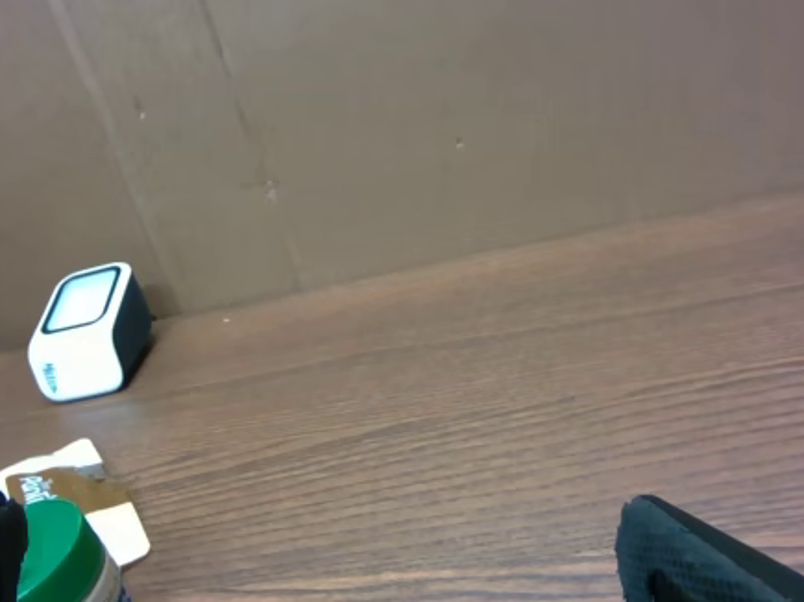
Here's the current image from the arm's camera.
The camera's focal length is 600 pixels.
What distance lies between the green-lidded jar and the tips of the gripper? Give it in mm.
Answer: ~211mm.
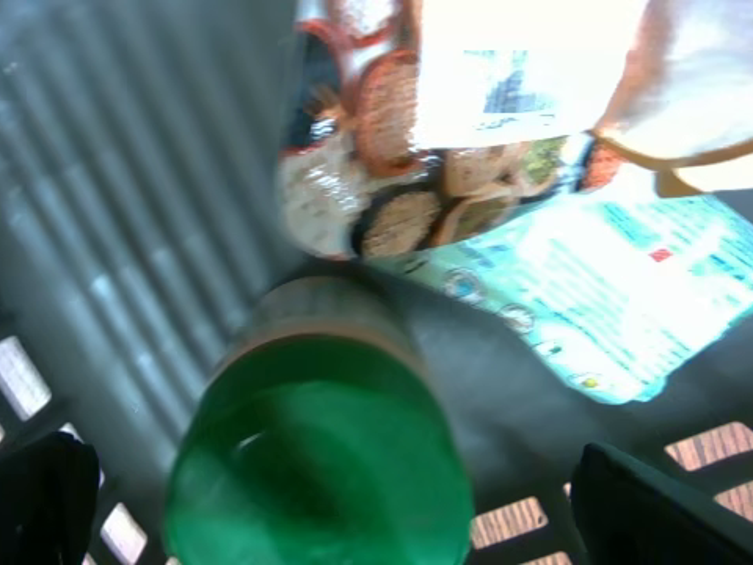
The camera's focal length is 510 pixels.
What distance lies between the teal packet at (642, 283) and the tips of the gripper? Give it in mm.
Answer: ~109mm.
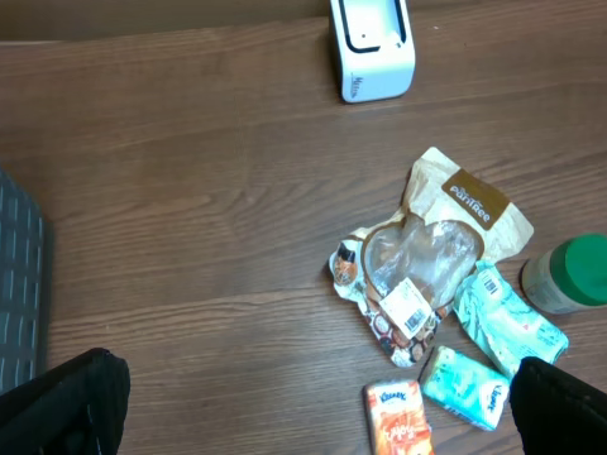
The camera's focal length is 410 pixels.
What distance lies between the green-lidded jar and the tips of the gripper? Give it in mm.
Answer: ~371mm.
